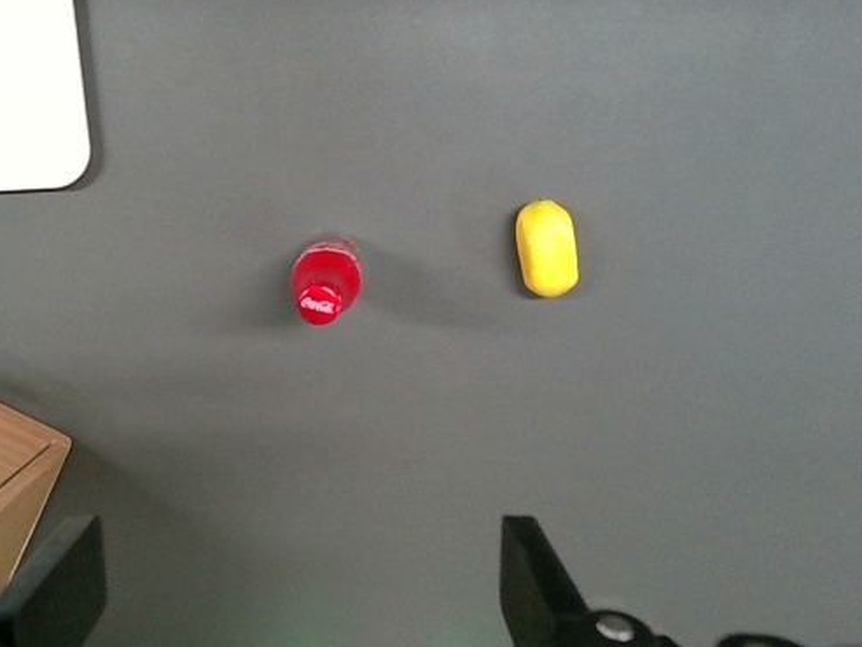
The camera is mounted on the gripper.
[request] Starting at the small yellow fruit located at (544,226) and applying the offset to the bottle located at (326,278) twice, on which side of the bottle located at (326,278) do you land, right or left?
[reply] Left
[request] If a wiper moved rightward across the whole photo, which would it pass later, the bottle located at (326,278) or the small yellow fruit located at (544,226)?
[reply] The small yellow fruit
